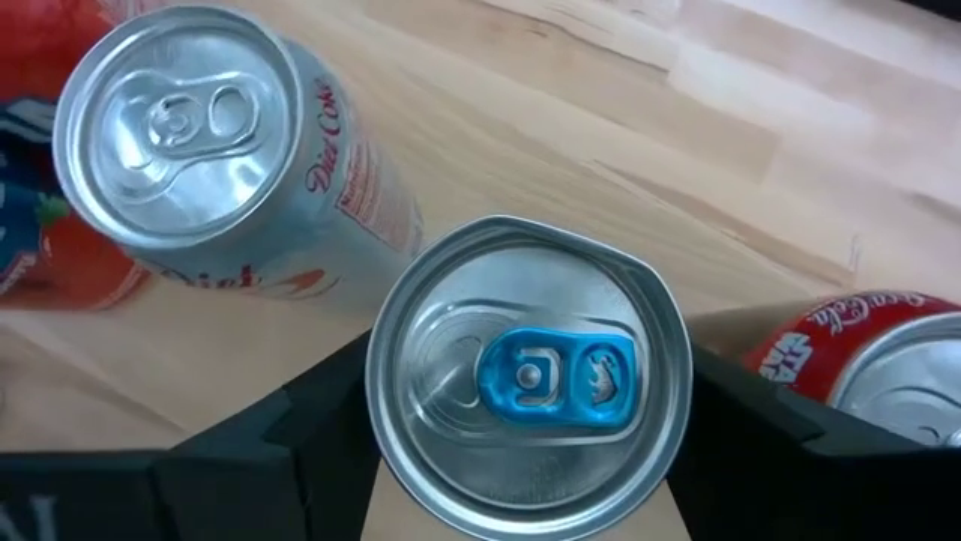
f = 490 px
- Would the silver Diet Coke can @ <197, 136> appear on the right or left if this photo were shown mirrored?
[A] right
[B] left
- [A] right
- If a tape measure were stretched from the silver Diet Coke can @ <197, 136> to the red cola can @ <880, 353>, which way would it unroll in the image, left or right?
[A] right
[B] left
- [A] right
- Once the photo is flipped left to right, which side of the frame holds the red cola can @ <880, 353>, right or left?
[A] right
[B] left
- [B] left
